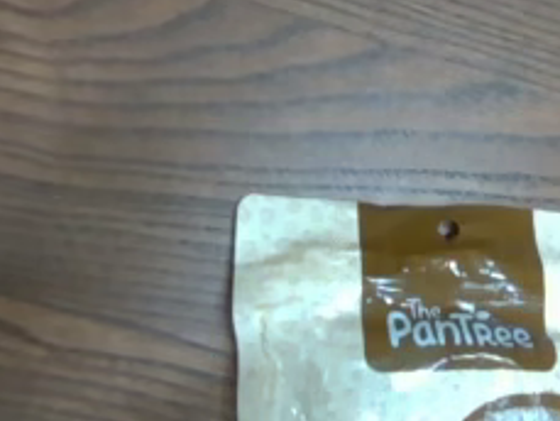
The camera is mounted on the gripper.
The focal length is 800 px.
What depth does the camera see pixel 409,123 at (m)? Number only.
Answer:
0.301
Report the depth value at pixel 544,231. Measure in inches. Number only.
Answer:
11.9
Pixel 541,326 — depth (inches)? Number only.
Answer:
11.4
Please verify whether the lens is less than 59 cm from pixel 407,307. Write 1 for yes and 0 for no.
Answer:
1
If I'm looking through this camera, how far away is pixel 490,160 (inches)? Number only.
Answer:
11.9
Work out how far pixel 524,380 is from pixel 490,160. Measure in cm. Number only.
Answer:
8.5
